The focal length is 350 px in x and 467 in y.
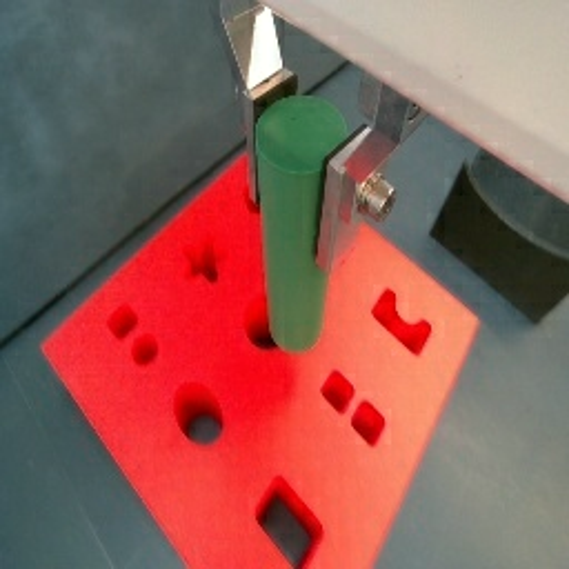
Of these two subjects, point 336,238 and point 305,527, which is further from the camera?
point 305,527

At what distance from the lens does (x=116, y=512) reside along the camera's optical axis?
0.24 meters

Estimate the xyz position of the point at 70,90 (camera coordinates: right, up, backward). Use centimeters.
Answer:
(-18.1, 12.9, -30.1)

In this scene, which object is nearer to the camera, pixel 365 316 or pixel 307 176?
pixel 307 176

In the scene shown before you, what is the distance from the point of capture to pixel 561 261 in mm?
288

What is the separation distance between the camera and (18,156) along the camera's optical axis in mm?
283

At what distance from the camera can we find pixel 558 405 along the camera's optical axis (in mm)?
296

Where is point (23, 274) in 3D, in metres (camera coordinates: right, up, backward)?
(-0.213, 0.008, -0.289)

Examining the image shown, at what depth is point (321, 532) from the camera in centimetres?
20.4

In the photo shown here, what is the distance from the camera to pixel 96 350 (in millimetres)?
240

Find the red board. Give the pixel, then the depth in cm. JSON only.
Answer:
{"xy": [156, 334], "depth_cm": 24.7}

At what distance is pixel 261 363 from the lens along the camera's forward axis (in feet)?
0.80

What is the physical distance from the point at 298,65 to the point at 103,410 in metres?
0.37

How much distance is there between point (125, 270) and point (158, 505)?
134 millimetres

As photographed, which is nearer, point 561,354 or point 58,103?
point 58,103

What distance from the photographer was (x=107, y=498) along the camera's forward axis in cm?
24.6

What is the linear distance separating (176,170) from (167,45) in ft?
0.30

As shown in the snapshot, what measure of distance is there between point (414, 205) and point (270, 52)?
0.992ft
